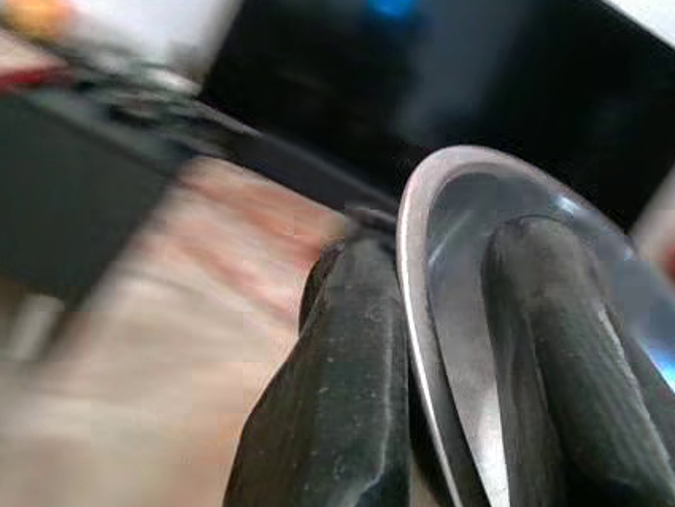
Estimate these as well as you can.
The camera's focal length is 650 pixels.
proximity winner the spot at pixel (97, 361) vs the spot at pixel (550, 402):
spot at pixel (550, 402)
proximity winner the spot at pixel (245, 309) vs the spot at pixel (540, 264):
spot at pixel (540, 264)
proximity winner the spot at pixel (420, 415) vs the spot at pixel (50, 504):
spot at pixel (420, 415)
